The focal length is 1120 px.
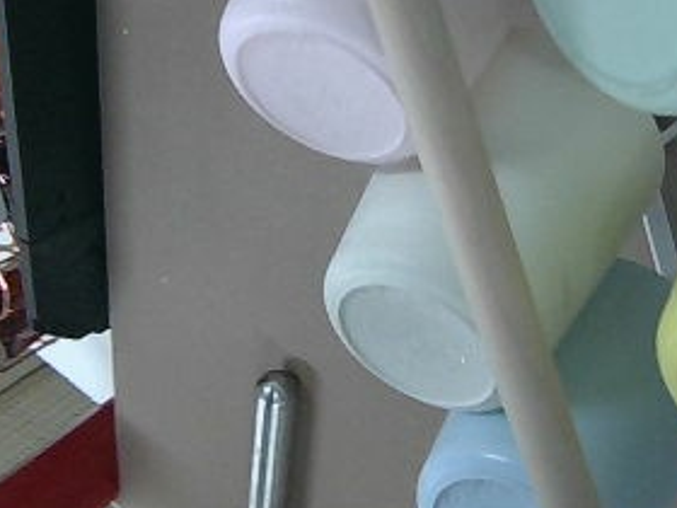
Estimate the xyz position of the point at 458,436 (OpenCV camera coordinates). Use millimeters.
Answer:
(30, 46, 287)

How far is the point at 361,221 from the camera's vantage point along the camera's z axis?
0.278 metres

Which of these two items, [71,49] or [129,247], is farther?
[129,247]

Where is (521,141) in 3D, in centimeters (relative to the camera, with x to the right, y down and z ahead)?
(4.2, -2.6, 25.4)

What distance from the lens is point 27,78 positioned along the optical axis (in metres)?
0.599

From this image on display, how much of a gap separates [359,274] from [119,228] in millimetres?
469

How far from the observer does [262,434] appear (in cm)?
70.6

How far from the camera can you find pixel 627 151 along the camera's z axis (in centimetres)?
26.1

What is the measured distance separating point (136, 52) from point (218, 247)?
0.399ft

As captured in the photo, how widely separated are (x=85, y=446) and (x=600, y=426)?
2.249 ft

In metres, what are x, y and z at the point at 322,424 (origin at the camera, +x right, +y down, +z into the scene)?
(-0.009, 0.100, 0.677)

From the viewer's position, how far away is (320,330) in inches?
24.41

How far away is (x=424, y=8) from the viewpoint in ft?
0.658

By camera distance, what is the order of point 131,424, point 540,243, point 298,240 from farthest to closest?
point 131,424, point 298,240, point 540,243

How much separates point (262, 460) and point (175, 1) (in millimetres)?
307

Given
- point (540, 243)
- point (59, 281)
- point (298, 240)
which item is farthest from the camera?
point (59, 281)

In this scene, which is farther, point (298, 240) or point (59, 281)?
point (59, 281)

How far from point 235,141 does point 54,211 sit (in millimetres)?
150

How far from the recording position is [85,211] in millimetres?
689

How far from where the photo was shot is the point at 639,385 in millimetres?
271

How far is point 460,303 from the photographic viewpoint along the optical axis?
255 millimetres

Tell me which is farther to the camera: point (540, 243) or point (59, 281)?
point (59, 281)

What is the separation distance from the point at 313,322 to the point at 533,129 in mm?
377
